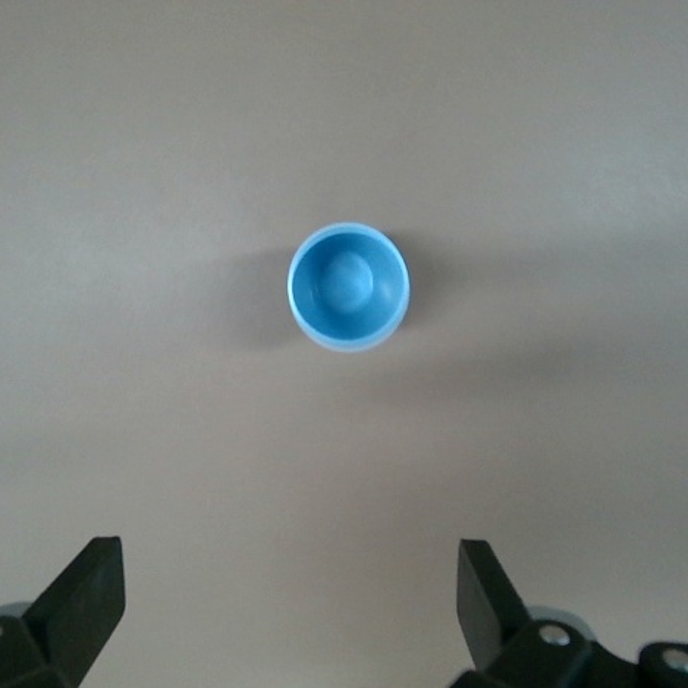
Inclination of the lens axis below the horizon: 82 degrees
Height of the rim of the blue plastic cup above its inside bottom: 0.095 m
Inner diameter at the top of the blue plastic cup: 0.073 m
